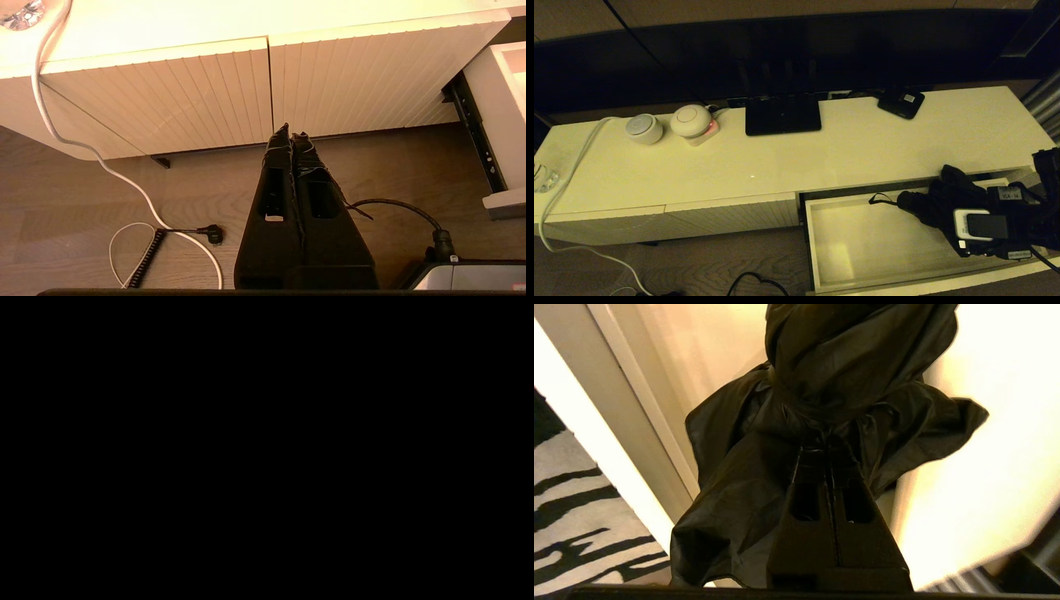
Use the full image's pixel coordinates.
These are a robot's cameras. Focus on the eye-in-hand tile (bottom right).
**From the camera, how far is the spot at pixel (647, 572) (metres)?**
0.696

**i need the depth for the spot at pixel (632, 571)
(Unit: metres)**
0.683

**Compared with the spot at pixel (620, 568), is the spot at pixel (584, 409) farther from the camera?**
no

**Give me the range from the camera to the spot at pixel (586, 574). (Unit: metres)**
0.680

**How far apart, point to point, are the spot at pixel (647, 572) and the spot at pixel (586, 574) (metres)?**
0.153

